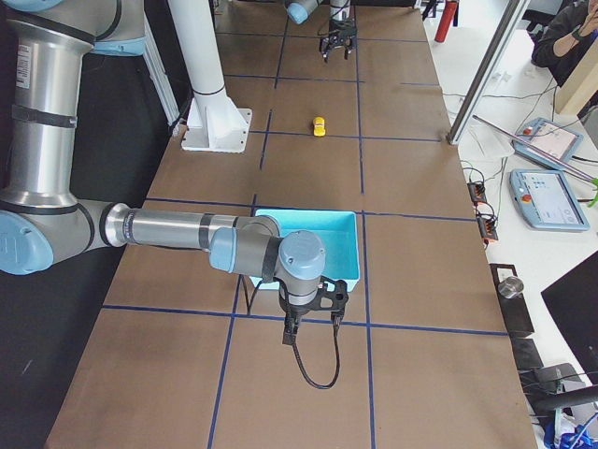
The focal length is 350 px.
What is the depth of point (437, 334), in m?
0.989
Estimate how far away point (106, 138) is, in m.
1.141
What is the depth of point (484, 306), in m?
1.040
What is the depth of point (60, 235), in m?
0.611
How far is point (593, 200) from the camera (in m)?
1.385
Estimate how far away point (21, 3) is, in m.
0.490
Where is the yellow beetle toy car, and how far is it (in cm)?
(319, 122), 147.5 cm
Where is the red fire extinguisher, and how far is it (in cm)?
(441, 35), 208.6 cm
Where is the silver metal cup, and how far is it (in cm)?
(508, 287), 108.3 cm
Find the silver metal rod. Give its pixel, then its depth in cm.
(537, 149), 149.9 cm
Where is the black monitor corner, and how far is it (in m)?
(573, 298), 0.899 m
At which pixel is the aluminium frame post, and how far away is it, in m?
(514, 14), 1.018 m
